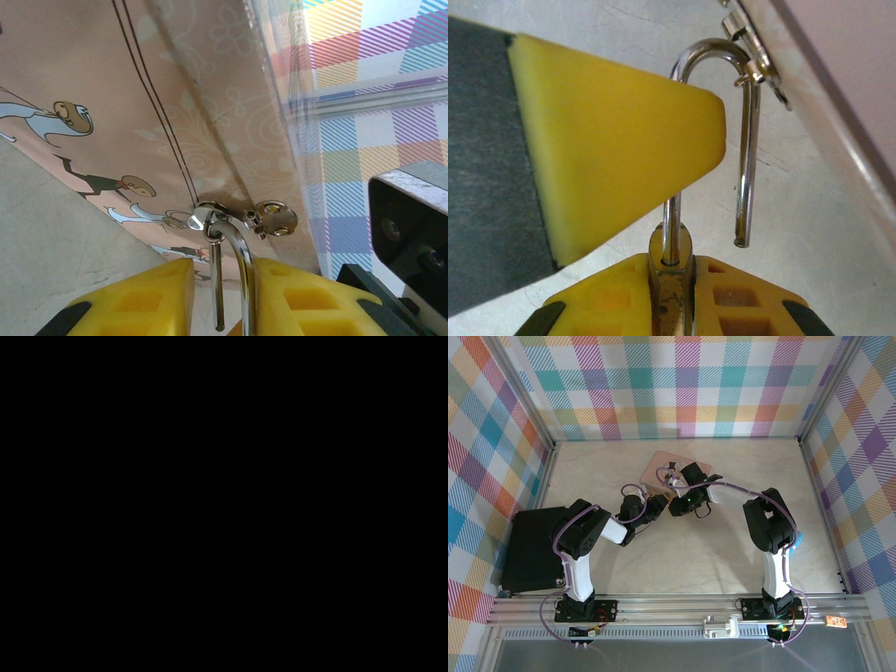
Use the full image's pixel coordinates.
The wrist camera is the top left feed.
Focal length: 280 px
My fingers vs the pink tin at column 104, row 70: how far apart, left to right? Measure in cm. Probably 2.4 centimeters left.
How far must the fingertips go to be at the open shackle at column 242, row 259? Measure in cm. Around 1.3 centimeters to the open shackle at column 242, row 259.
